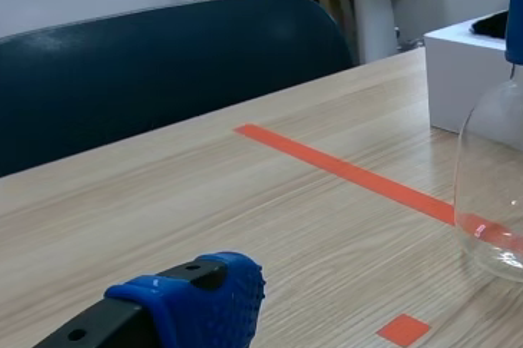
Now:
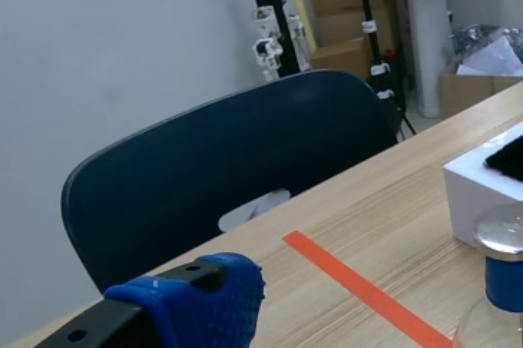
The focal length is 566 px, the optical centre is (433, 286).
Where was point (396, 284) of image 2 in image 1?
[369, 159]
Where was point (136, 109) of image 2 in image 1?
hidden
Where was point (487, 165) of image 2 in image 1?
[474, 31]
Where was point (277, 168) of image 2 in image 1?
[225, 92]
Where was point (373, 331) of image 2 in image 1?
[345, 195]
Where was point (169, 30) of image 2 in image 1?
[103, 3]
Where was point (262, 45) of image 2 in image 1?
hidden
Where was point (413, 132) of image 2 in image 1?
hidden
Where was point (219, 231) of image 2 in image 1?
hidden
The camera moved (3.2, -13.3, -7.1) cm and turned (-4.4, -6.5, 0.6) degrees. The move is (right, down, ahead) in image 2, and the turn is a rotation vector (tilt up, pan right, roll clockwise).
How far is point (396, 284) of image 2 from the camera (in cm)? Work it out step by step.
Same point in image 1: (369, 159)
Lens distortion: small
Corrected for the turn = (369, 159) rotated by (4.4, 6.5, -0.6) degrees = (431, 114)
Shift in y = 114 - 284 = -170 px
Pixels from centre = 114 - 286 = -172 px
Depth = (focal length * move down - pixels from centre * move ahead) / shift = (566 * (-13.3) - (-172) * (-7.1)) / (-170) = (-7527.8 - 1221.2) / (-170) = -8749 / (-170) = 51.5 cm
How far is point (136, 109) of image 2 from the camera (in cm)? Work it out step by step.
Same point in image 1: hidden, so can't triangulate
Depth ~ 151.3 cm
